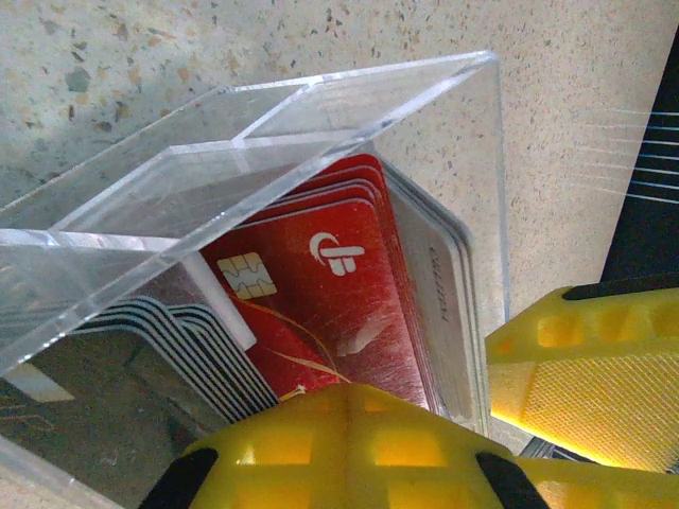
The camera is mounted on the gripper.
Query: I'm trying to figure out if the point at <575, 255> or the point at <254, 265> is closer to the camera. Which?
Result: the point at <254, 265>
Query: I'm trying to figure out if the point at <380, 41> or the box at <266, 139> is closer to the camera. Which?
Result: the box at <266, 139>
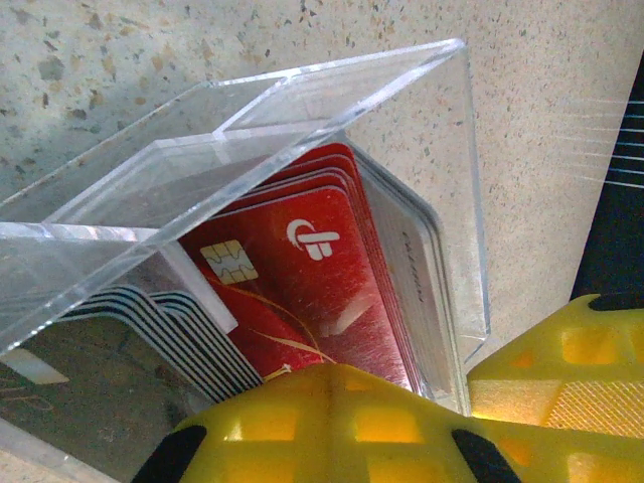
Query: I'm trying to figure out if the point at <576, 295> or the credit cards at <302, 272> is closer to the camera. Which?
Result: the credit cards at <302, 272>
Query: I'm trying to figure out if the point at <393, 302> or the point at <423, 88> is closer to the camera. Which?
Result: the point at <393, 302>
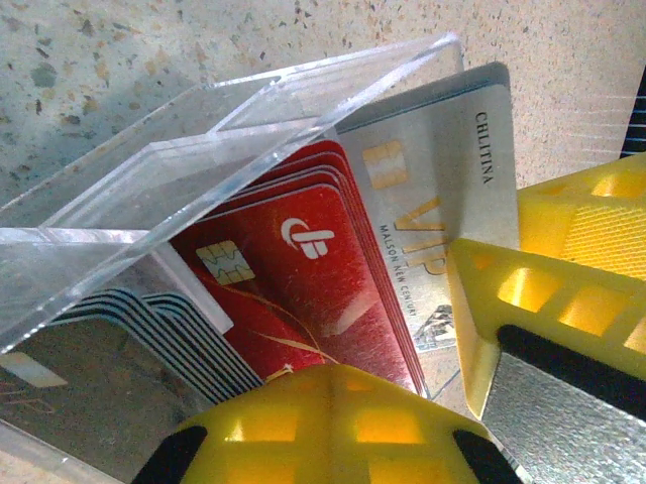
Query: I'm trying to figure out if the silver VIP card at <434, 202> or the point at <224, 185> is closer to the camera. Which?
Result: the point at <224, 185>
Query: I'm trying to figure out if the point at <277, 34> or the point at <454, 144> is closer to the camera. Which?
Result: the point at <454, 144>
